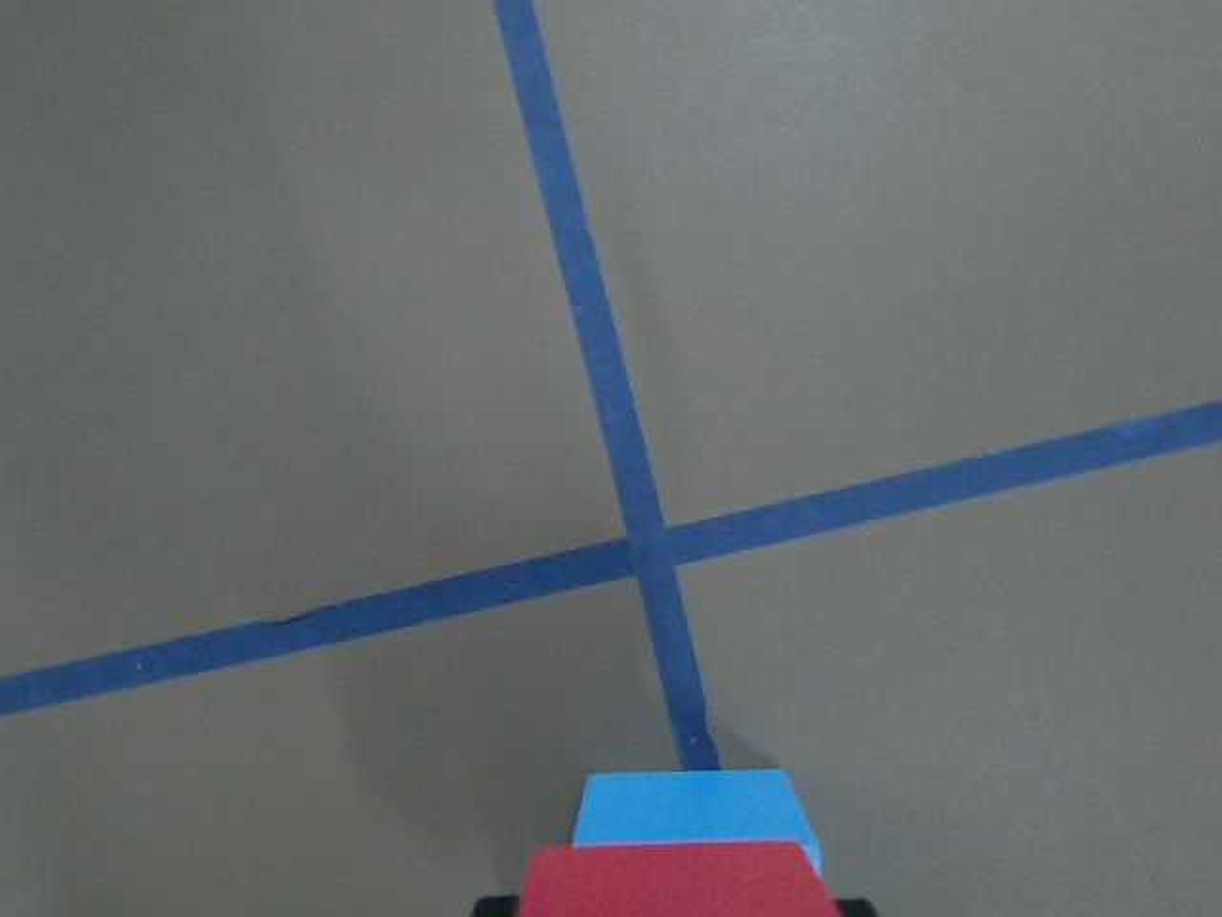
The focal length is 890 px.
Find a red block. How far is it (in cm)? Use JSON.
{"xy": [753, 877], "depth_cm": 14.4}
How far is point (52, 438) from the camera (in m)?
0.233
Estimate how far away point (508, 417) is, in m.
0.228
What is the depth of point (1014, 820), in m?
0.221
